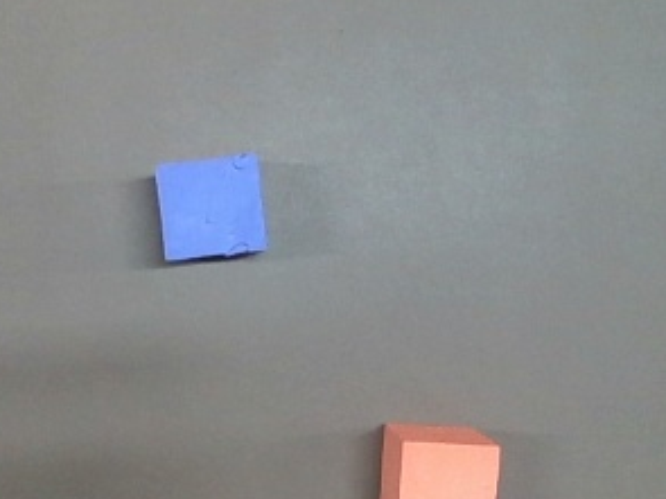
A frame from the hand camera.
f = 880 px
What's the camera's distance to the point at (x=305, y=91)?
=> 590 mm.
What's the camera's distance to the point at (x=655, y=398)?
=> 623 mm.
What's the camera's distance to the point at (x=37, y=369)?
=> 566 mm.
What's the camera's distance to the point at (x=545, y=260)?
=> 612 mm.
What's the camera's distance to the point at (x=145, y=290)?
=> 576 mm.
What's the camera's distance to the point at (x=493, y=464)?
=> 547 mm.
